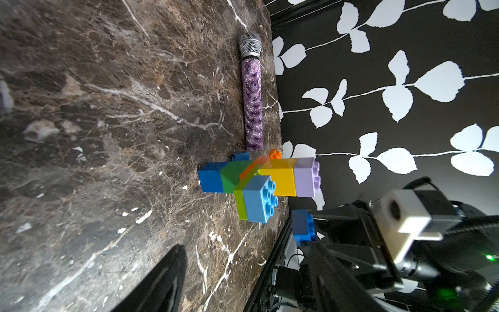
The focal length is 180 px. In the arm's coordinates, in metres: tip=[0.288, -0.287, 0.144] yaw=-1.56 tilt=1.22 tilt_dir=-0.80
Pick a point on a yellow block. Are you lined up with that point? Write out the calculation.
Yellow block: at (278, 168)
Going straight down, the gripper lands at: (113, 230)
Error right in the picture: about 0.101 m
Error up in the picture: about 0.055 m
Picture right, in the arm's axes = (cos(yaw), sin(yaw)) = (cos(-1.56), sin(-1.56)) = (0.011, -1.000)
Picture up, in the arm's axes = (-sin(yaw), cos(yaw)) = (1.000, 0.011)
Move = error right * picture right + error up * picture up = 0.101 * (0.011, -1.000) + 0.055 * (1.000, 0.011) = (0.056, -0.100) m
Goal = tip + move = (0.288, -0.287) + (0.056, -0.100) = (0.344, -0.387) m
Distance to move = sqrt(0.056^2 + (-0.100)^2) = 0.115 m
Lined up (within 0.02 m)? 0.115 >= 0.02, so no
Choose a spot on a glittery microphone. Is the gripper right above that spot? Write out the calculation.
Glittery microphone: at (250, 43)
Going straight down, the gripper lands at: (113, 230)
Error right in the picture: about 0.184 m
Error up in the picture: about 0.314 m
Picture right, in the arm's axes = (cos(yaw), sin(yaw)) = (cos(-1.56), sin(-1.56)) = (0.011, -1.000)
Picture up, in the arm's axes = (-sin(yaw), cos(yaw)) = (1.000, 0.011)
Move = error right * picture right + error up * picture up = 0.184 * (0.011, -1.000) + 0.314 * (1.000, 0.011) = (0.316, -0.181) m
Goal = tip + move = (0.288, -0.287) + (0.316, -0.181) = (0.604, -0.468) m
Distance to move = sqrt(0.316^2 + (-0.181)^2) = 0.364 m
Lined up (within 0.02 m)? 0.364 >= 0.02, so no
